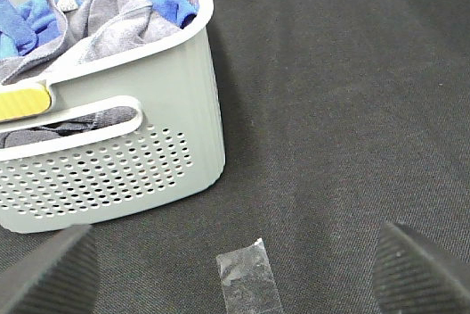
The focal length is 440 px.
<question>How far is the grey perforated basket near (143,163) from my fingertips? Tell me briefly.</question>
<answer>26.5 centimetres, roughly.</answer>
